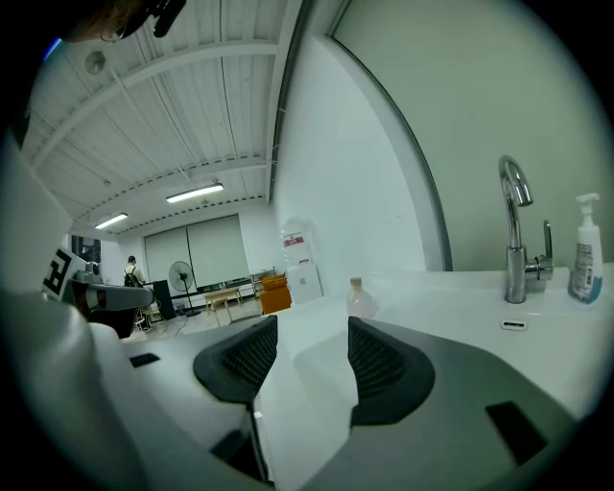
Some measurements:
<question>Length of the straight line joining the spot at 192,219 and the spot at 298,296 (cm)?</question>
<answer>approximately 440.0 cm</answer>
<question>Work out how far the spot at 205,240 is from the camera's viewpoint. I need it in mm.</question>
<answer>approximately 3822 mm</answer>
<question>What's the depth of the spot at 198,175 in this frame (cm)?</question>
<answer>approximately 214.1 cm</answer>
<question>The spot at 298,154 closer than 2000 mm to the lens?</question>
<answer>yes</answer>
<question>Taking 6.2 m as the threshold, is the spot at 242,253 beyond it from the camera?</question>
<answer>no</answer>
